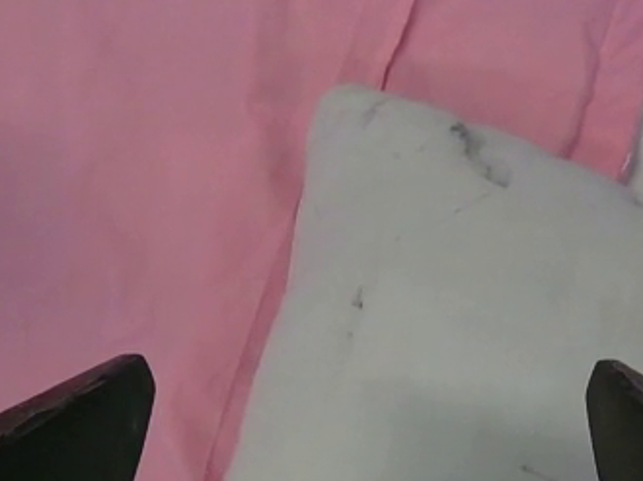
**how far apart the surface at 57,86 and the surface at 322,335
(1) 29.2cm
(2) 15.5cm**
1

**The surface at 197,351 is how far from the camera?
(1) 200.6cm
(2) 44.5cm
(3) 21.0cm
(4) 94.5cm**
2

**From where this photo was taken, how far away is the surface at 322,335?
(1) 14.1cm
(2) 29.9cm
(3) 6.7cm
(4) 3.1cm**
2

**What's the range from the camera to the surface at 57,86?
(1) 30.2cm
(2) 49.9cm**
2

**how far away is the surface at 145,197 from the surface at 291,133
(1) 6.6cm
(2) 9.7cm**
2

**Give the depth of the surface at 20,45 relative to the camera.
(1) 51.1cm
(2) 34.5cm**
1

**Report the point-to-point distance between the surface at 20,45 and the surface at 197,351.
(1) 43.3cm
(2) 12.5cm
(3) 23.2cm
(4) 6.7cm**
3

